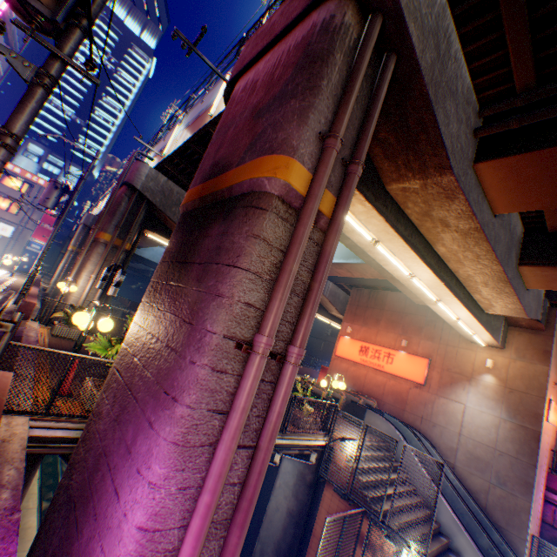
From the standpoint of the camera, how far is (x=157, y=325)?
411cm

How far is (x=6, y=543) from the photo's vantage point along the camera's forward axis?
8.95 feet

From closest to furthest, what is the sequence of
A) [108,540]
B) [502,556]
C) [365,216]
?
[108,540] < [365,216] < [502,556]

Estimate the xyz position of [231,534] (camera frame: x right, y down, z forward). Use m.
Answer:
(-0.51, 2.73, 2.97)

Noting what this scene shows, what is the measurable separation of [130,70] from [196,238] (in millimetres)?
88194

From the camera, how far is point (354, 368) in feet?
66.7

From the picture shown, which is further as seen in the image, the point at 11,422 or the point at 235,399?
the point at 11,422

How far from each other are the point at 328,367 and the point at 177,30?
2096 cm

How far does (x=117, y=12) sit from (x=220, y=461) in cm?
9744

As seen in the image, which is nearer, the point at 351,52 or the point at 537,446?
the point at 351,52

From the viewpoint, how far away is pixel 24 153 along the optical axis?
187 ft

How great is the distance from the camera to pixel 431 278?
29.2ft

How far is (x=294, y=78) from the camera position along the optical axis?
12.9 feet

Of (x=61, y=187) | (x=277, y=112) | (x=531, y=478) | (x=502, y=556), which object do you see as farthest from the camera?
(x=61, y=187)

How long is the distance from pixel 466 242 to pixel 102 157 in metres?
79.1

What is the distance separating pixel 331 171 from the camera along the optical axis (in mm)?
3564

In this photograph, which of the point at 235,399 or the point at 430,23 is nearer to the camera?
the point at 235,399

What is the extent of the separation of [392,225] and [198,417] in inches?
236

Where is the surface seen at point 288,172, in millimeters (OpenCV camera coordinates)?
(124, -1305, 3438)

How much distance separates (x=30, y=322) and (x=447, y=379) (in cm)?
2092

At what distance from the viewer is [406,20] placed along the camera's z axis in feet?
13.0

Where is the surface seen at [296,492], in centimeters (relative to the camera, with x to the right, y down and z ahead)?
(66, 795, 1036)

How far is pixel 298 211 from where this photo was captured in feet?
12.2
